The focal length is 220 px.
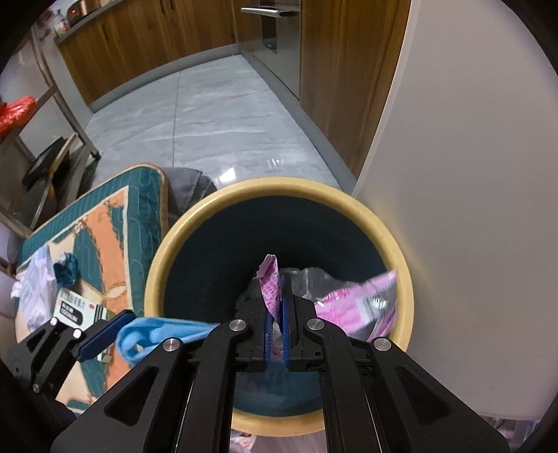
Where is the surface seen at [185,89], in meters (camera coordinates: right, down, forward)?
(-0.509, -0.769, 0.901)

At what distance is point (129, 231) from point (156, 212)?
0.06 metres

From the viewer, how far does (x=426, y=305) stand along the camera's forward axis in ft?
0.55

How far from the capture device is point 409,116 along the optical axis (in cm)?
12.3

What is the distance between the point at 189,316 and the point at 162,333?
0.424 feet

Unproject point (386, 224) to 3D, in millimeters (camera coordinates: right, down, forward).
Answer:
(112, -6, 206)

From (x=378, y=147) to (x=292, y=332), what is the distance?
176 mm

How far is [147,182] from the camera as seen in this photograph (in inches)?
11.78

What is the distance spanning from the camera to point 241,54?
3.584 feet

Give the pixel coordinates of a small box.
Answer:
(75, 312)

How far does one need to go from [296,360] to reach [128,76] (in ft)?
5.77

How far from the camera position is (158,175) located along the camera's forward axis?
0.32 metres

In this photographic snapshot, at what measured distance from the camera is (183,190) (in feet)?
1.18

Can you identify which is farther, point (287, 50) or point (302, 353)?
point (287, 50)

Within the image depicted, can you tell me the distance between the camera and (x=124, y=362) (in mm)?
165

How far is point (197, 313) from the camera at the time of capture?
25.1cm

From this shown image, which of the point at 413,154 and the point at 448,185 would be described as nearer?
the point at 448,185

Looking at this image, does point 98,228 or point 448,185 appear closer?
point 448,185
